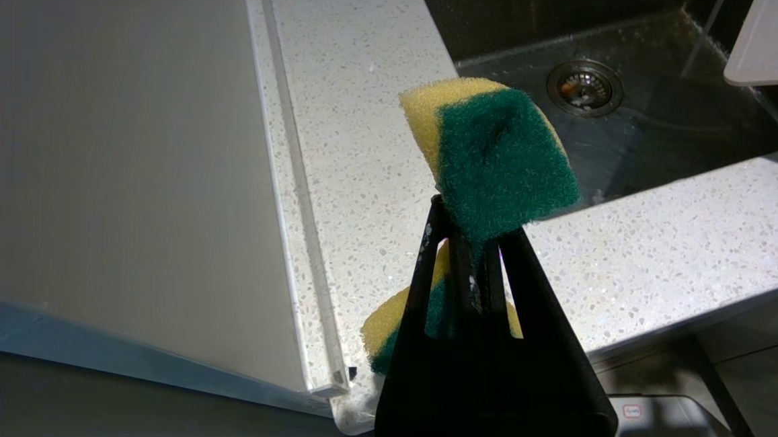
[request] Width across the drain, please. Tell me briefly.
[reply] 121 mm wide.
